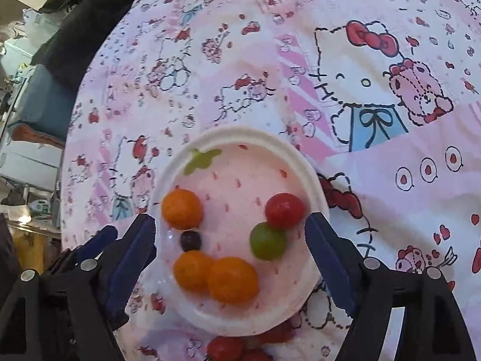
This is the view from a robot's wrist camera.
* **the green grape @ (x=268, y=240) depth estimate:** 17.8 centimetres
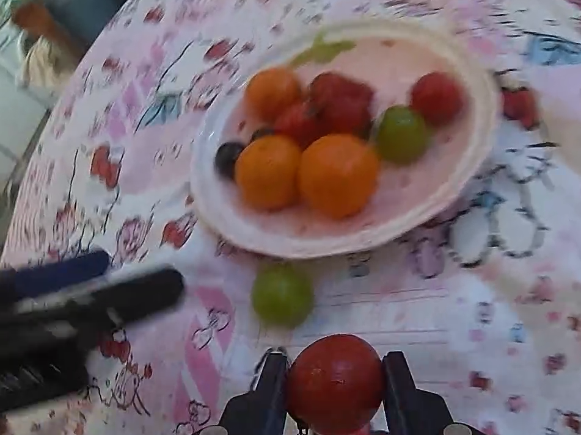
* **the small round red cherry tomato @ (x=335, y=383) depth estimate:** 10.3 centimetres
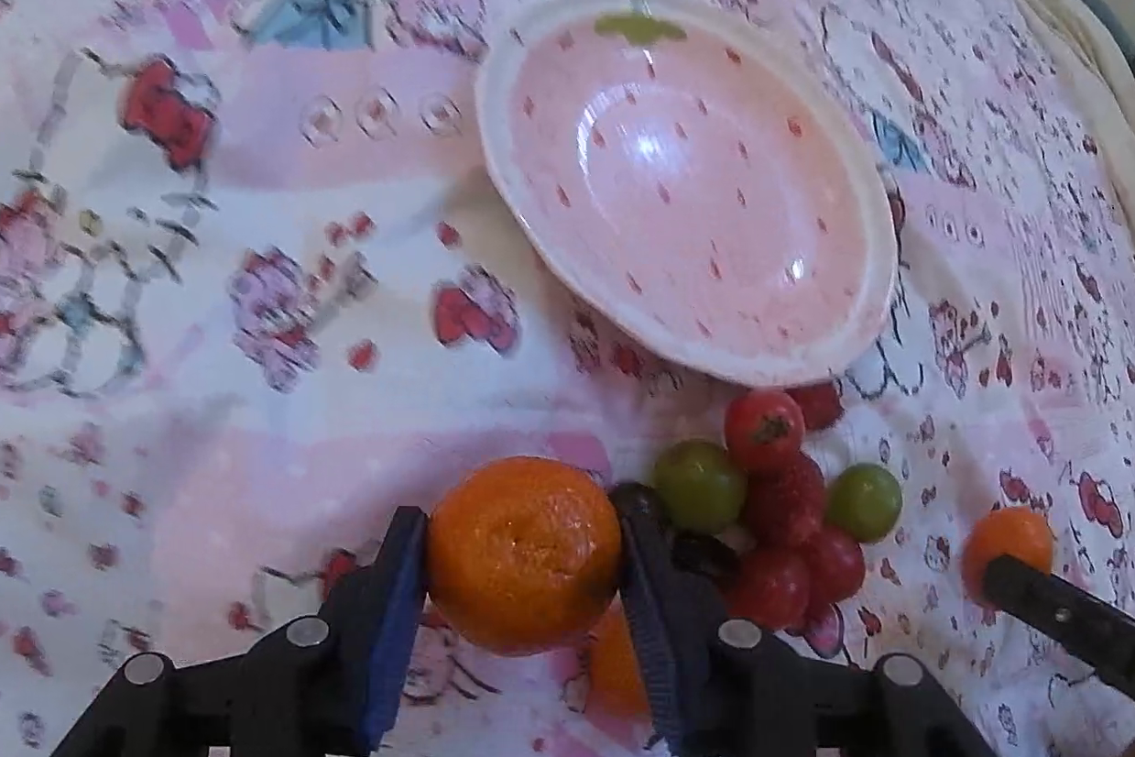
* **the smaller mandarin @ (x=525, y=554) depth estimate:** 10.0 centimetres
